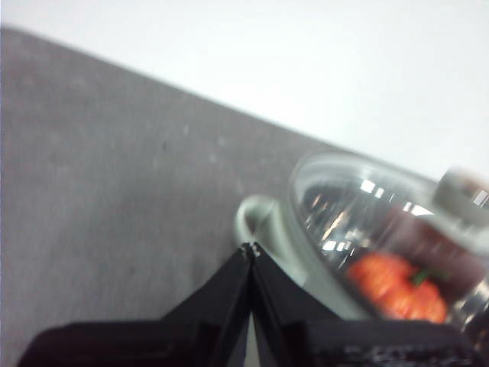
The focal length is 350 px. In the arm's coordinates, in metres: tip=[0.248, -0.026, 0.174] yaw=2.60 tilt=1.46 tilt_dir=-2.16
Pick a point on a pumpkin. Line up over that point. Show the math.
Pumpkin: at (397, 289)
Going straight down, the gripper lands: below the picture
Gap right in the picture ≈ 0.159 m
Gap up in the picture ≈ 0.108 m
Picture right, in the arm's axes = (cos(yaw), sin(yaw)) = (cos(2.60), sin(2.60)) = (-0.857, 0.516)
Picture up, in the arm's axes = (-sin(yaw), cos(yaw)) = (-0.516, -0.857)
Move = gap right × picture right + gap up × picture up = 0.159 × (-0.857, 0.516) + 0.108 × (-0.516, -0.857) = (-0.192, -0.011) m
New position = tip + move = (0.248, -0.026) + (-0.192, -0.011) = (0.056, -0.037) m
Distance to move = √((-0.192)² + (-0.011)²) = 0.192 m
Lined up before moving (within 0.02 m)? 0.192 ≥ 0.02, so no
